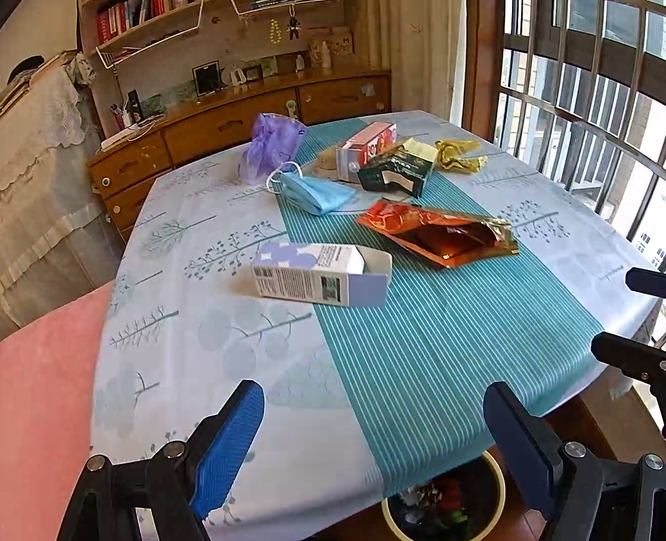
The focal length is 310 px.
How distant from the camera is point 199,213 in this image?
1.424 ft

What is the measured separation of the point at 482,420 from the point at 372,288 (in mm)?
133

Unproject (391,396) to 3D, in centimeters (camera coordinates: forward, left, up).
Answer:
(19.9, -3.9, -8.7)

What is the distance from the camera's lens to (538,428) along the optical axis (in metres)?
0.067

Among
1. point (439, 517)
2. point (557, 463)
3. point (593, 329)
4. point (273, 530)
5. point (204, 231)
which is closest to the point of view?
point (557, 463)

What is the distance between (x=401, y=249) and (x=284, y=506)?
0.253m

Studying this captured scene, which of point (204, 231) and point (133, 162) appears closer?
point (204, 231)

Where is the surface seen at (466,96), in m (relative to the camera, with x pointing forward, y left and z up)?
(0.835, -0.411, 0.590)

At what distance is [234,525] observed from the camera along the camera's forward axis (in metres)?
0.147

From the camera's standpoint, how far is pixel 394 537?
54.6 cm

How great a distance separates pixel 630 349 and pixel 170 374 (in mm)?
329

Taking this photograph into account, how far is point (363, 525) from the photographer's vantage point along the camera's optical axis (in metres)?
0.583

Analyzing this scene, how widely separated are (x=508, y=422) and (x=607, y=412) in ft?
2.834

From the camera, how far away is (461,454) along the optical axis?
188 mm

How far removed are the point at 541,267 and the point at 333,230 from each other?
0.753 feet

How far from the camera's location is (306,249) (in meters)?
0.271

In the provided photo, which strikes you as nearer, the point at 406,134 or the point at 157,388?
the point at 157,388

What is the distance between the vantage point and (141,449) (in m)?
0.184

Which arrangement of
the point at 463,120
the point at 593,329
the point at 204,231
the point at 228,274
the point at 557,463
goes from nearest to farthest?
the point at 557,463, the point at 593,329, the point at 228,274, the point at 204,231, the point at 463,120

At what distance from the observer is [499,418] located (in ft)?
0.277

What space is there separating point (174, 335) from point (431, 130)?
0.589 metres

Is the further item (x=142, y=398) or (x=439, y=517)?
(x=439, y=517)

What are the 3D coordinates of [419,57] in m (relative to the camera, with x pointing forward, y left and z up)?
(0.777, -0.240, 0.679)
